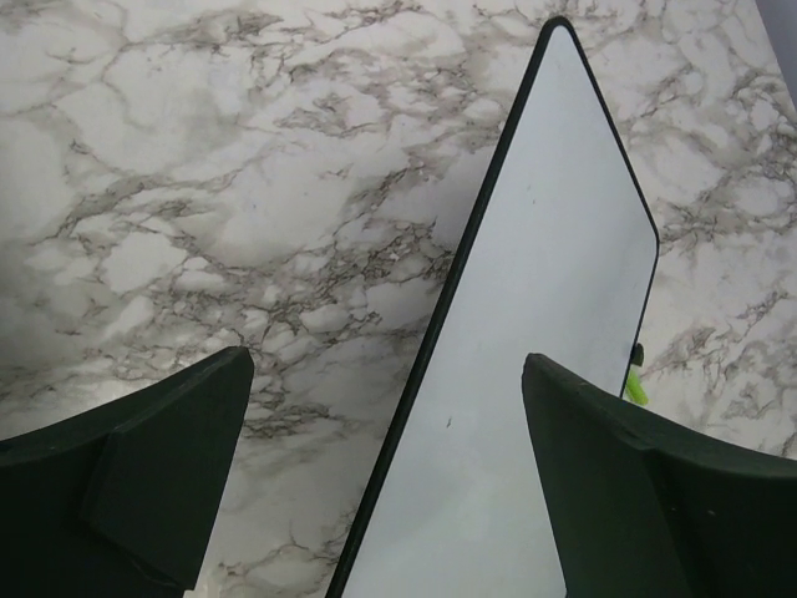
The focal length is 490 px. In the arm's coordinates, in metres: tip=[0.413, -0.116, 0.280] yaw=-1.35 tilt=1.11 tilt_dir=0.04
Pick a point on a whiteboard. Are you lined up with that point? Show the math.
Whiteboard: at (552, 274)
Going straight down, the gripper lands at: (283, 391)
Error right in the image ≈ 0.158 m
Error up in the image ≈ 0.075 m
Image right, in the arm's axes = (cos(yaw), sin(yaw)) = (cos(-1.35), sin(-1.35)) = (0.219, -0.976)
Image up, in the arm's axes = (-sin(yaw), cos(yaw)) = (0.976, 0.219)
Move = error right * image right + error up * image up = 0.158 * (0.219, -0.976) + 0.075 * (0.976, 0.219) = (0.108, -0.138) m
Goal = tip + move = (0.413, -0.116) + (0.108, -0.138) = (0.521, -0.254) m
Length of the move = sqrt(0.108^2 + (-0.138)^2) = 0.175 m
Lined up (within 0.02 m)? 0.175 >= 0.02, so no
